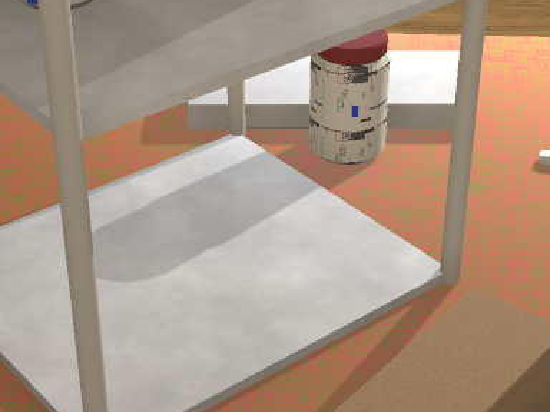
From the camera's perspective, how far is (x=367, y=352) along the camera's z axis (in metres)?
0.851

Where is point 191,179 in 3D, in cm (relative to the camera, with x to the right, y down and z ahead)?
(-6.7, -2.1, 101.6)

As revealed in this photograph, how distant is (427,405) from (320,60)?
377 mm

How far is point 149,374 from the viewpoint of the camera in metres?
0.821

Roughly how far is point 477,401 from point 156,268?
0.290 m

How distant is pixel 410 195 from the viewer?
3.322 feet

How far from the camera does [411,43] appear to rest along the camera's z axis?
48.77 inches

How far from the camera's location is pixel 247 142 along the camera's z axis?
1065 mm

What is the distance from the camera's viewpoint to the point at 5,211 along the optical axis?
0.993m

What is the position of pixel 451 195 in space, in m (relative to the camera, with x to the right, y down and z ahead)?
(0.122, -0.007, 0.873)

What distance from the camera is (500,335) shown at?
0.766 meters

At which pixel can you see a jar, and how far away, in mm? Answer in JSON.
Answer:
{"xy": [350, 99], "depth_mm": 1009}

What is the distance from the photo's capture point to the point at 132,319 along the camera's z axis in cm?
86.7
